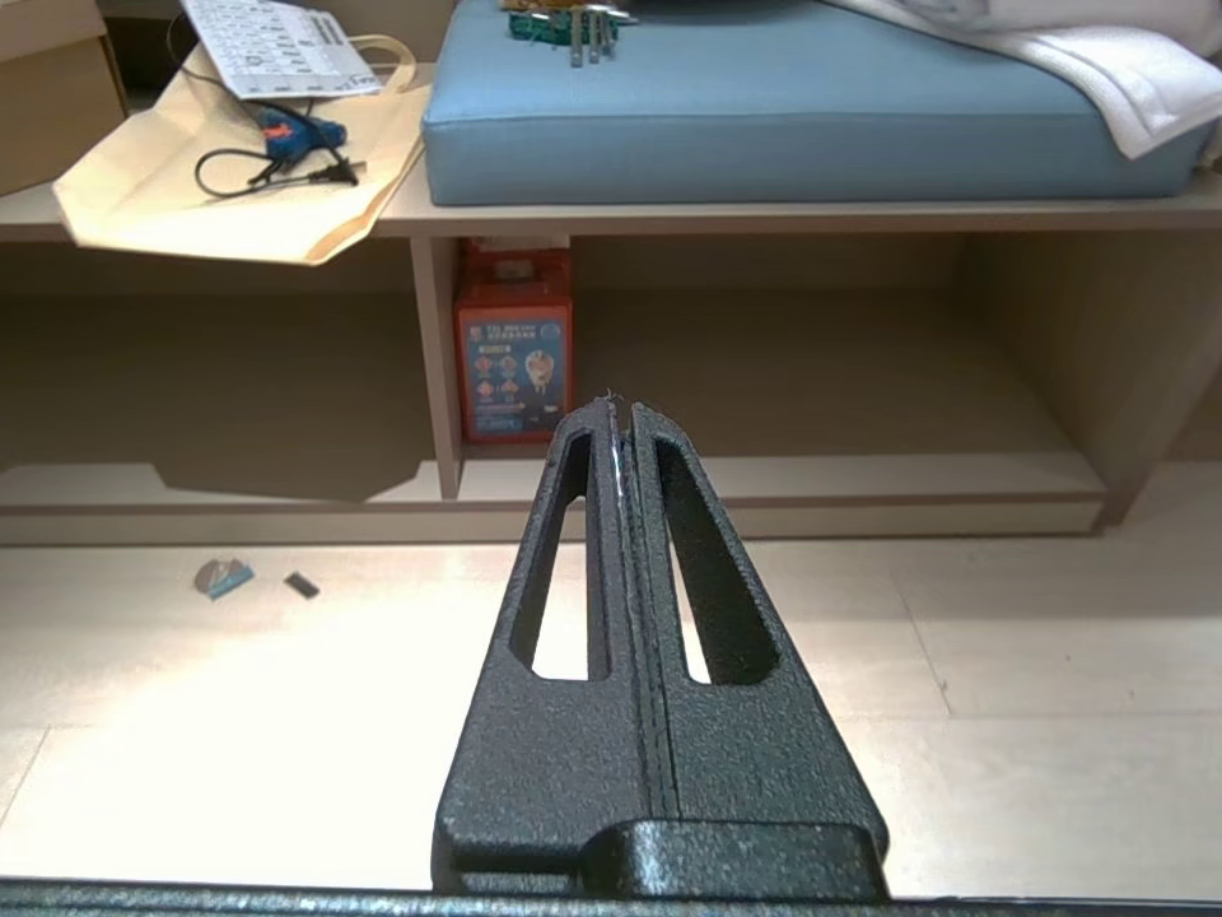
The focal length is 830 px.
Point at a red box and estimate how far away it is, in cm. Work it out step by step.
Pixel: (512, 307)
Endpoints: (512, 252), (517, 441)
Size in the image = √((517 - 512)² + (441 - 252)²) = 189 px
True size ≈ 23.2 cm
Distance = focal length × true size / size in the image = 830 × 23.2 / 189 = 101.9 cm
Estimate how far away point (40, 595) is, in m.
0.963
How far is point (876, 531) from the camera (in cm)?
101.9
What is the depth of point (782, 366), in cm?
118.0
